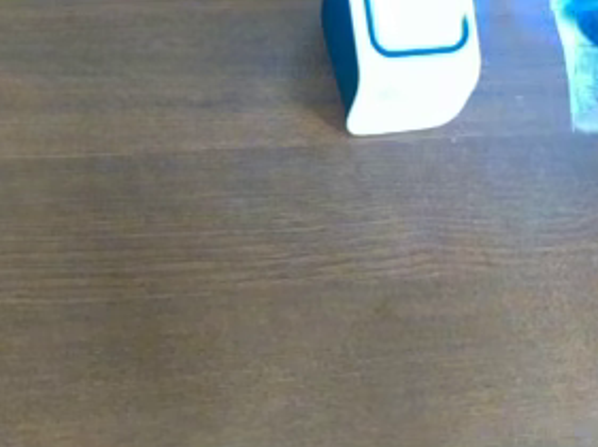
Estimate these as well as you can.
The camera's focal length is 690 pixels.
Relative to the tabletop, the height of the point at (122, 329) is 0 millimeters.
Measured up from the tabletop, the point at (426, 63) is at 65 millimeters.
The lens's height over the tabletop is 427 millimeters.
